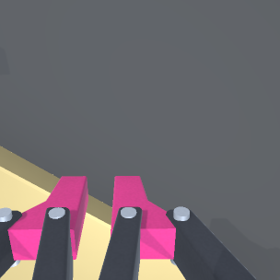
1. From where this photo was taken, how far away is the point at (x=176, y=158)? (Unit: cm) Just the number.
17.9
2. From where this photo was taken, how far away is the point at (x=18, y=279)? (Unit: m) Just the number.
0.191
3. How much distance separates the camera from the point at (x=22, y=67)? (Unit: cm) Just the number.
15.7
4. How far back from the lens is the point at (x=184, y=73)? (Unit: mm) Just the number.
165
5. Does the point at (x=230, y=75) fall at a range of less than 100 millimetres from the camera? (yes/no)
no
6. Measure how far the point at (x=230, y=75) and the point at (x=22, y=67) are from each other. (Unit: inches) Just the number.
4.4
